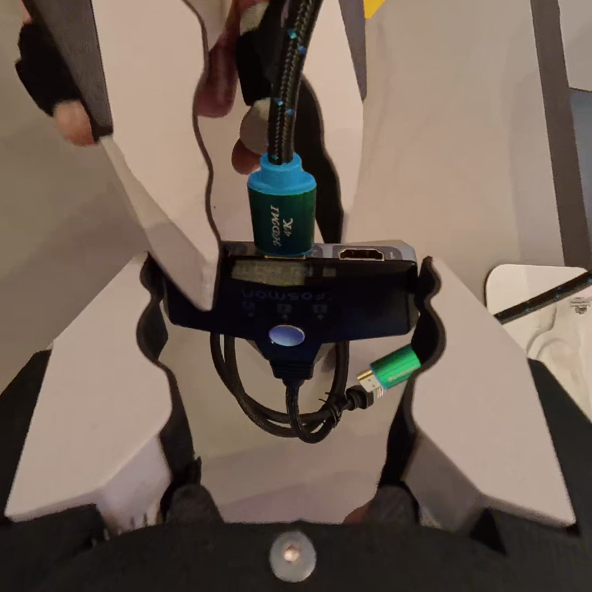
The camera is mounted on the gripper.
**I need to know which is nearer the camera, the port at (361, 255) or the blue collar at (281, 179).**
the blue collar

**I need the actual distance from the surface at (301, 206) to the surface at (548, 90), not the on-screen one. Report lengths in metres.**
Best guess: 0.513 m.

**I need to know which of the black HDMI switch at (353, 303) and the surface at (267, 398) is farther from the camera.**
I'd go with the surface at (267, 398).

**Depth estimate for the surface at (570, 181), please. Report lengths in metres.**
The camera is 0.466 m from the surface at (570, 181).

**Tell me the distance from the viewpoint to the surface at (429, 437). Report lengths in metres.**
About 0.070 m from the camera.

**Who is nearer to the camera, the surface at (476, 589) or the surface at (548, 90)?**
That's the surface at (476, 589).

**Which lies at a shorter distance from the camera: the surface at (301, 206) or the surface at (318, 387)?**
The surface at (301, 206), by the look of it.

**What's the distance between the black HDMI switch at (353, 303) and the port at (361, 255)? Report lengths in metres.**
That's roughly 0.017 m.

